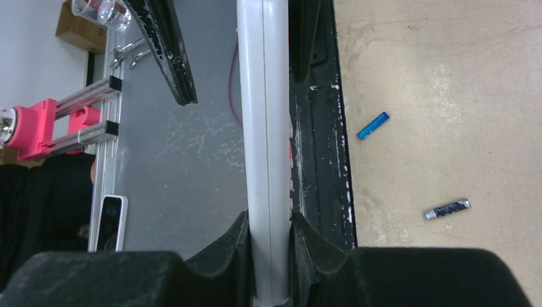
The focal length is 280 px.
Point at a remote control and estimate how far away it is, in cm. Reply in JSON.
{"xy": [263, 96], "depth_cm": 9.2}
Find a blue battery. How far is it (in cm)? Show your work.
Position in the image: (372, 125)
Edge pixels: (358, 138), (387, 114)
Span in pixels = √((387 - 358)² + (138 - 114)²) = 38 px
Physical span ≈ 4.3 cm
Distance = focal length × physical span / span in pixels = 280 × 4.3 / 38 = 31.7 cm
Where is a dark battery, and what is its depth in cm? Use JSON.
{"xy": [447, 209], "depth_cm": 28.0}
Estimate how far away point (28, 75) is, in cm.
216.5
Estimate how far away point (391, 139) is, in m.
0.326
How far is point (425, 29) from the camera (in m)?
0.324
